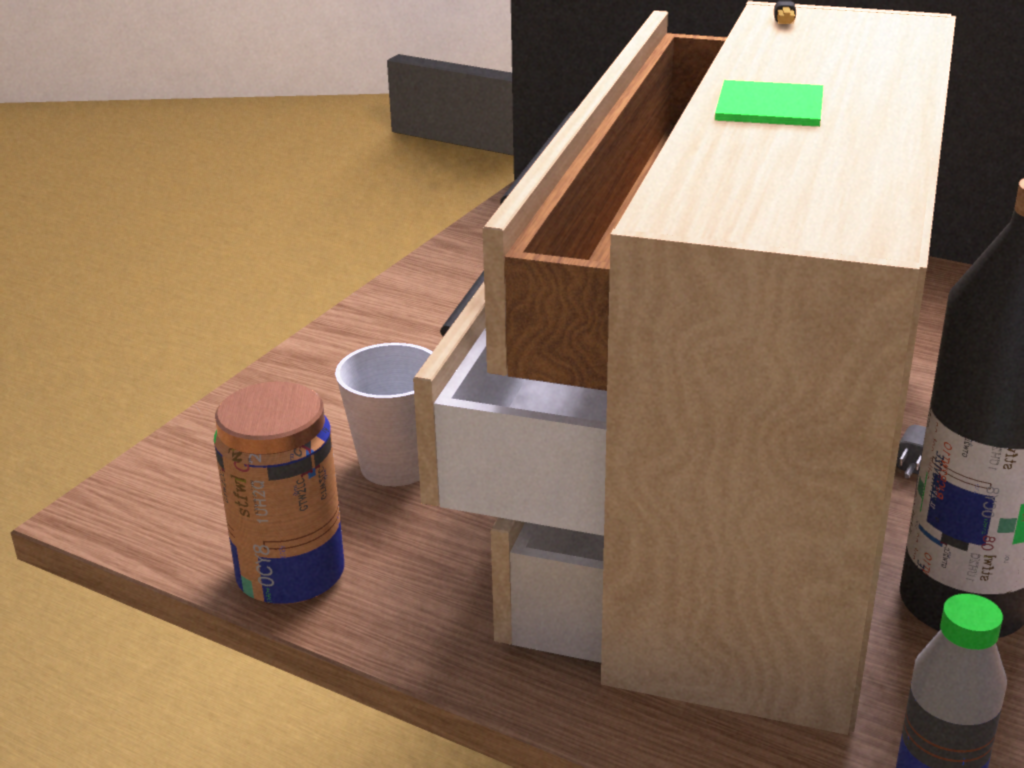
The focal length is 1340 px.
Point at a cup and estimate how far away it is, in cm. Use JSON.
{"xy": [380, 415], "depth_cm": 103.0}
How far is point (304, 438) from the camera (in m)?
0.892
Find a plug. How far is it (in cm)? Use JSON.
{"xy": [785, 12], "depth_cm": 102.1}
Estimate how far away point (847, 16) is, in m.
1.053
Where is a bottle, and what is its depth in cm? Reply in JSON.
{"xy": [956, 690], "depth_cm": 72.0}
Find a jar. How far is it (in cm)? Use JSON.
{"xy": [279, 492], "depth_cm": 89.7}
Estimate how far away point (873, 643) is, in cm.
90.9
